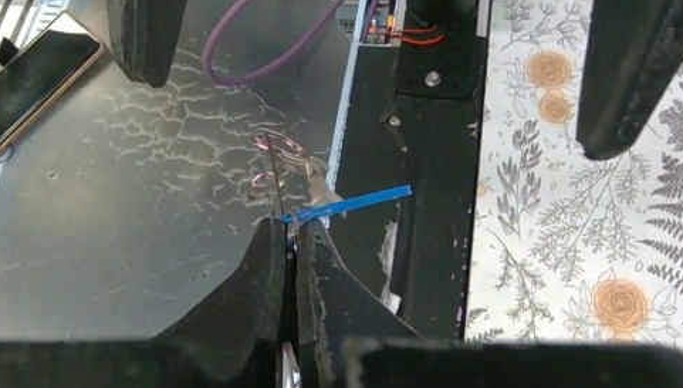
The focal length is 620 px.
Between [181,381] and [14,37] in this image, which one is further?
[14,37]

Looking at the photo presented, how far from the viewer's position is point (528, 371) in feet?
0.109

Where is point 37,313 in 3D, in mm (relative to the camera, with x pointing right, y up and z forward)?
(-278, -109, 548)

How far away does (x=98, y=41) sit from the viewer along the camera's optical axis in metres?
0.629

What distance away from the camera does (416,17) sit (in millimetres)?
590

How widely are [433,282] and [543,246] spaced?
0.094m

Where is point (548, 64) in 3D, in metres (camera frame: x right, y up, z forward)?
(0.191, 0.121, 0.577)

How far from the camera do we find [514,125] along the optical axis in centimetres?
56.1

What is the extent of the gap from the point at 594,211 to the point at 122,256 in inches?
16.27

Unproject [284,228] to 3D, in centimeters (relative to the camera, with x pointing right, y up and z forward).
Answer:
(-1.3, -0.7, 13.5)

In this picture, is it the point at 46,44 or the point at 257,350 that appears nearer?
the point at 257,350

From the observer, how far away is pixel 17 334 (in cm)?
54.2

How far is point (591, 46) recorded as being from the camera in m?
0.117

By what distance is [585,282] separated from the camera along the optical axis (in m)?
0.508

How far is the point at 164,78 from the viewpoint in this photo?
0.389ft

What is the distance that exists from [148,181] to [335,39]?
0.763 ft

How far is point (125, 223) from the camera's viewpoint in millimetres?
567

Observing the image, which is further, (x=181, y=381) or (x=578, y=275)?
(x=578, y=275)

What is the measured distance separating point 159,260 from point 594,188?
1.255ft

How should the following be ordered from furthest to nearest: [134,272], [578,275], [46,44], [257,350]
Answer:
[46,44]
[134,272]
[578,275]
[257,350]

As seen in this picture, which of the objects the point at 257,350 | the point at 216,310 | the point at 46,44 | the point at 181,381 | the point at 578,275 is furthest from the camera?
the point at 46,44

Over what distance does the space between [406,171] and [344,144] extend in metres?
0.063
